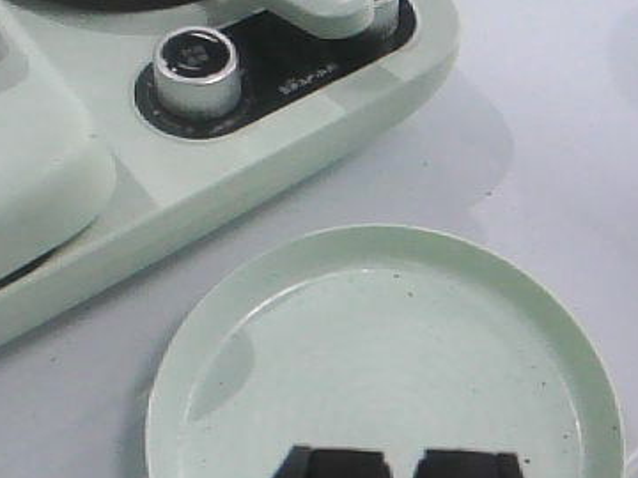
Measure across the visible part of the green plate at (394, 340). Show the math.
Real size ≈ 18.4 cm
Edges: (153, 388), (615, 405)
Size in the image = √((615 − 153)² + (405 − 388)²) = 462 px
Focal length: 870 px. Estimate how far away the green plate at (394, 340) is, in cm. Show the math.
Distance from the camera = focal length × real size ÷ size in the image = 870 × 18.4 ÷ 462 = 34.6 cm
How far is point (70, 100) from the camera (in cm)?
29.4
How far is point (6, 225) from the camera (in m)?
0.279
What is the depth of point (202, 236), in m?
0.370
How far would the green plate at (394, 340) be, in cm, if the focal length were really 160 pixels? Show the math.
Distance from the camera = focal length × real size ÷ size in the image = 160 × 18.4 ÷ 462 = 6.4 cm
